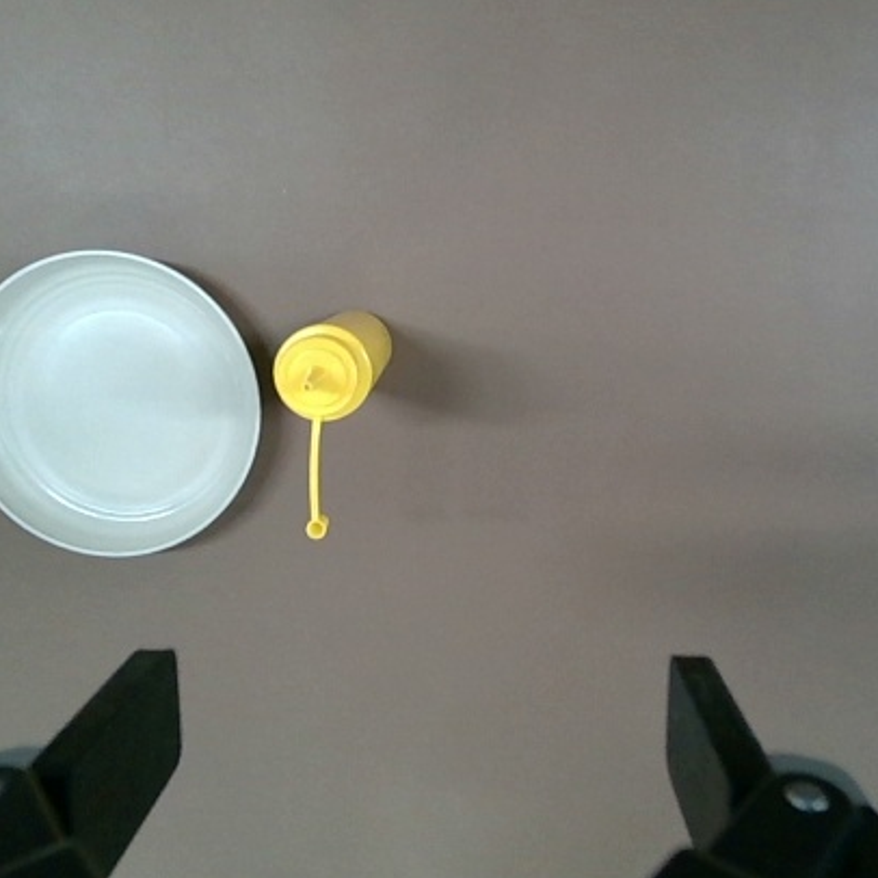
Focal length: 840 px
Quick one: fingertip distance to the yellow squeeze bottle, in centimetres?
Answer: 24.8 cm.
